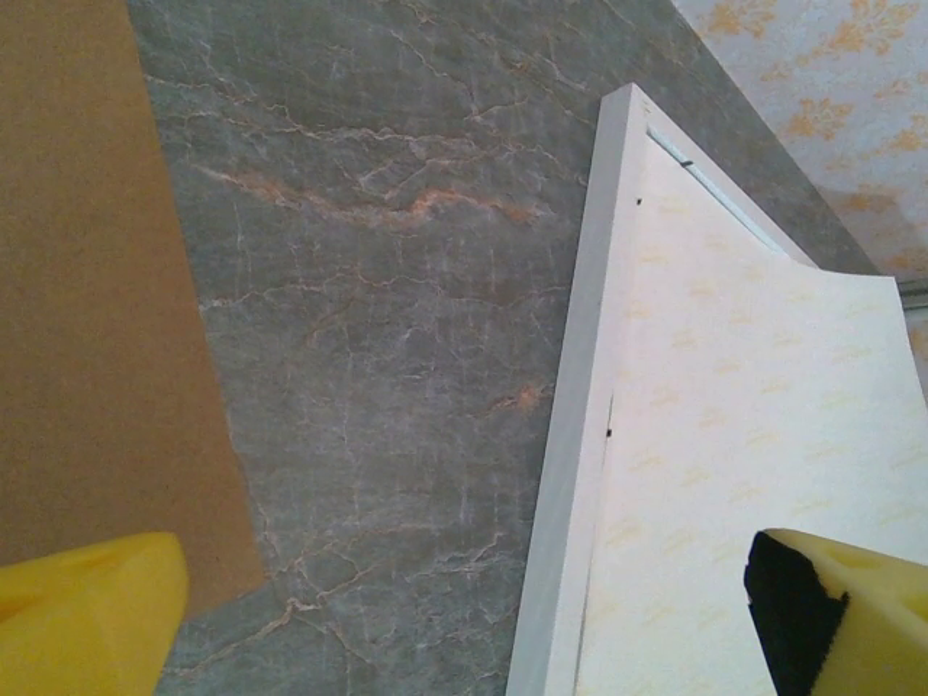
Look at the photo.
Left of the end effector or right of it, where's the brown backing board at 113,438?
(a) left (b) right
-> (a)
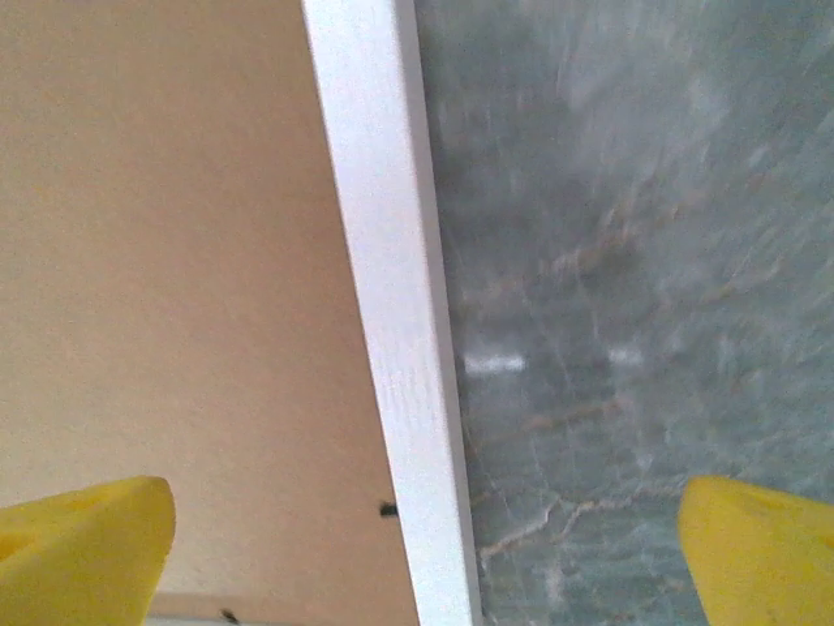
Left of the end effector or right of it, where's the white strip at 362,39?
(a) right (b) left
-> (b)
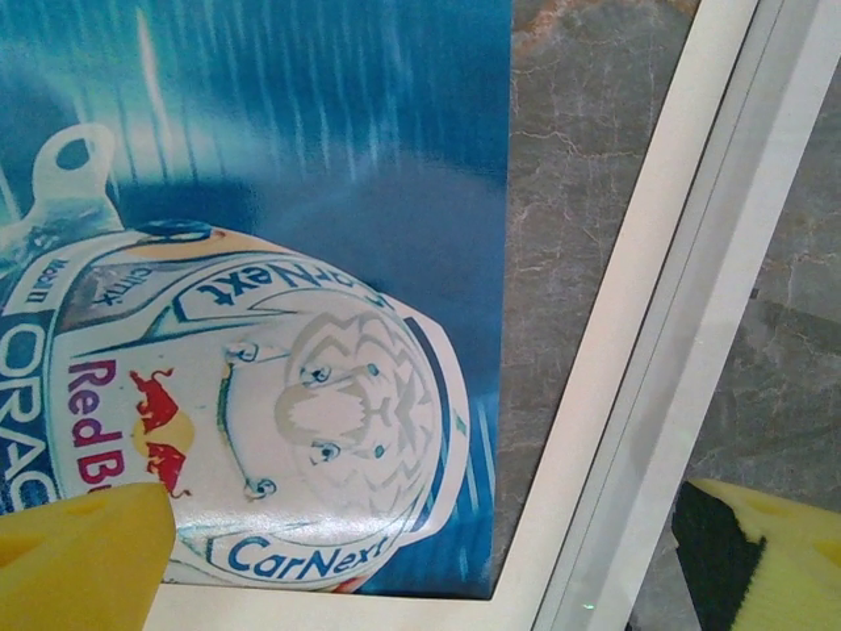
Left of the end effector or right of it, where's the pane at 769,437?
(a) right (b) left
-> (a)
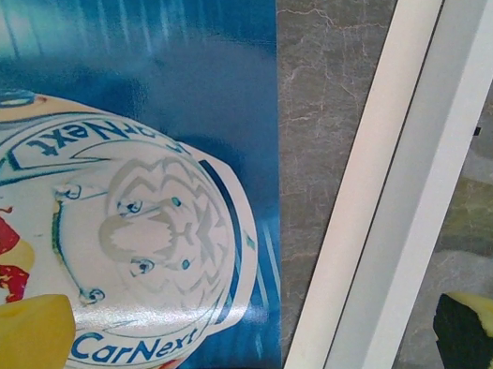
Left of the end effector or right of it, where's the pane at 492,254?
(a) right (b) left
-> (a)
